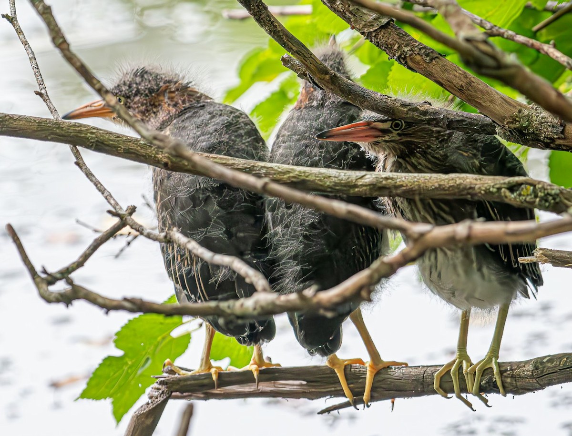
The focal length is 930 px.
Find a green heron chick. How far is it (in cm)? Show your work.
Position in the image: (317, 230)
Opposite edges: (320, 53), (352, 402)
Size in pixels = sqrt((352 - 320)^2 + (402 - 53)^2) = 350 px
Physical size ≈ 22.0 cm
Depth = focal length * physical size / size in pixels = 930 * 22.0 / 350 = 58.5 cm
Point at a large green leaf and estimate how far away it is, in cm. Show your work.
Position in the image: (136, 360)
Opposite edges: (102, 398), (175, 316)
Size in pixels = sqrt((175 - 102)^2 + (398 - 316)^2) = 110 px
Physical size ≈ 7.7 cm
Depth = focal length * physical size / size in pixels = 930 * 7.7 / 110 = 65.1 cm
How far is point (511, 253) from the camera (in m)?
0.605
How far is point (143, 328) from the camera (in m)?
0.652
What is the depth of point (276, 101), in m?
0.705
